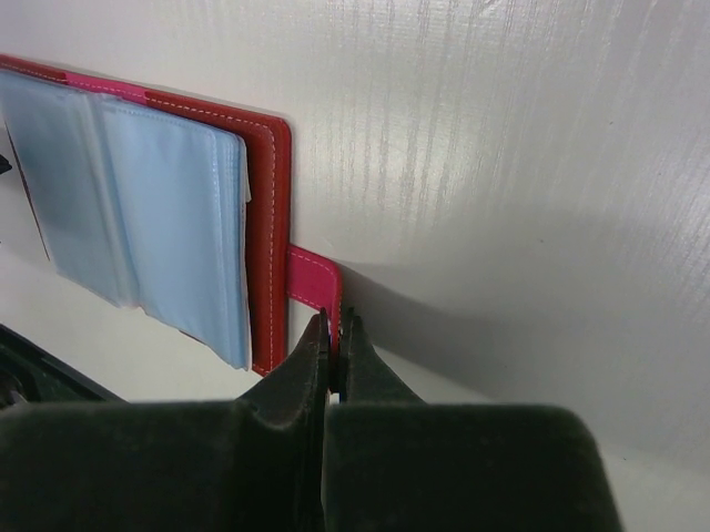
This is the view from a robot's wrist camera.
closer: pixel (204,282) or pixel (665,412) = pixel (665,412)
camera depth of pixel (556,279) (inches) = 4
pixel (216,145) observed depth (inches) = 5
pixel (658,153) z-depth (inches) = 3
distance from camera to pixel (453,309) (inches) = 5
